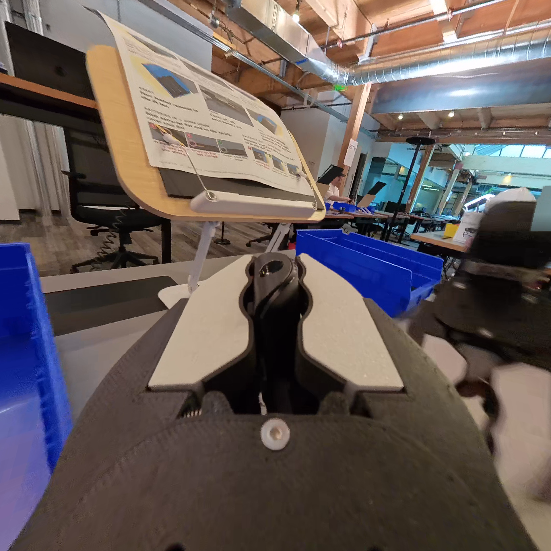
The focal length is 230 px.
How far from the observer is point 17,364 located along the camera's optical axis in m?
0.226

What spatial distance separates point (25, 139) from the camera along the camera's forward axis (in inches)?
111.64

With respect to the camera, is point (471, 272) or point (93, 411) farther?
point (471, 272)

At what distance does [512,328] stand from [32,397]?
1.259 feet

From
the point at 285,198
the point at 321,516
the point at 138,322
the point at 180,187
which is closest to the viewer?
the point at 321,516

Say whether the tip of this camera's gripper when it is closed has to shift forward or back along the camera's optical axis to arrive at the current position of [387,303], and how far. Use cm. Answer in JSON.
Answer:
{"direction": "forward", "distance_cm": 30.6}

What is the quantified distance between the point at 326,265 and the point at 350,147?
15.215 feet

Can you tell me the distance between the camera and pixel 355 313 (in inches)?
3.35

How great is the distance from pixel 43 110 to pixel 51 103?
57 mm

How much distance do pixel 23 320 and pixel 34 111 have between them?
4.347 feet

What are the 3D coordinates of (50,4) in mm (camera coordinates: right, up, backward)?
(-2595, 3133, -2672)

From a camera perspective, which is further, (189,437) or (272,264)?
(272,264)

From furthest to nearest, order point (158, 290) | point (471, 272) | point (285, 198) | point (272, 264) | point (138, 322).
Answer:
point (158, 290) → point (285, 198) → point (138, 322) → point (471, 272) → point (272, 264)

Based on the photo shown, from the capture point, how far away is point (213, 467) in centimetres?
4.4

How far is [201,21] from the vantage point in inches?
142.39

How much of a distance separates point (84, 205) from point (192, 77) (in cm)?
200.6

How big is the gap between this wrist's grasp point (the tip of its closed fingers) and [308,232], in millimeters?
478

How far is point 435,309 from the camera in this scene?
19.1 centimetres

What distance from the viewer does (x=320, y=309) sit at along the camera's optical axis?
3.43 inches

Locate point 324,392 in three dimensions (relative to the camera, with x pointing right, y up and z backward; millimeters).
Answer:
(15, -35, -69)

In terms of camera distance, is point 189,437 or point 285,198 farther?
point 285,198

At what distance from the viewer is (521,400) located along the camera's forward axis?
0.466ft

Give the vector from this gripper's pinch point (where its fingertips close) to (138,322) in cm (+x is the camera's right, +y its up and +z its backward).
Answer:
(-18.8, -7.4, -17.3)

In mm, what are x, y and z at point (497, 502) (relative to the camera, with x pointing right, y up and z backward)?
(41, -42, -43)

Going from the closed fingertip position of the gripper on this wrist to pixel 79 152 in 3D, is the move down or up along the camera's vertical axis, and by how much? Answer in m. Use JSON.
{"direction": "up", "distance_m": 0.907}

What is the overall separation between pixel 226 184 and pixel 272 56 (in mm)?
6014

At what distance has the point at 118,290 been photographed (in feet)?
1.248
